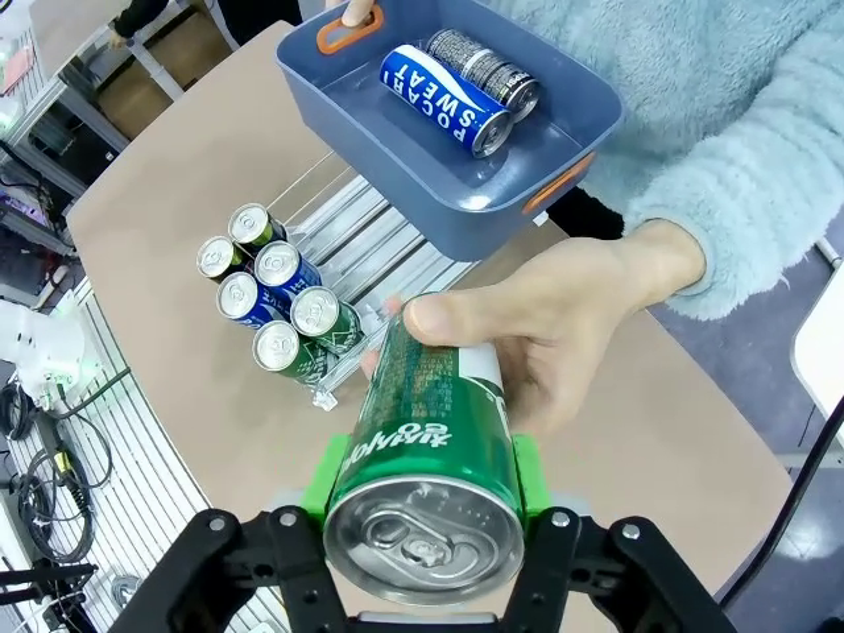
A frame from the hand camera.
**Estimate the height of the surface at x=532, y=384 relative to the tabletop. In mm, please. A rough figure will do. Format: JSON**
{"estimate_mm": 329}

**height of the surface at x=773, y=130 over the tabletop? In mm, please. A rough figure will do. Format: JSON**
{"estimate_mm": 309}

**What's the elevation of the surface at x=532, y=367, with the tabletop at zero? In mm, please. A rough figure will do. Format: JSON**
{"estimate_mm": 335}

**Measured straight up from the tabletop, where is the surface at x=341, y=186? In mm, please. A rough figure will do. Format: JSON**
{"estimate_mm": 0}

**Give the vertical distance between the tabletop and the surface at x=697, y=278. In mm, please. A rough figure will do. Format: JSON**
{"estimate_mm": 310}

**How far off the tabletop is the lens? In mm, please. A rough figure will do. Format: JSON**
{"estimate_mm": 569}

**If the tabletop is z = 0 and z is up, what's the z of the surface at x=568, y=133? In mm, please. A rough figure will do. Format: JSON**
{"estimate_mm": 196}

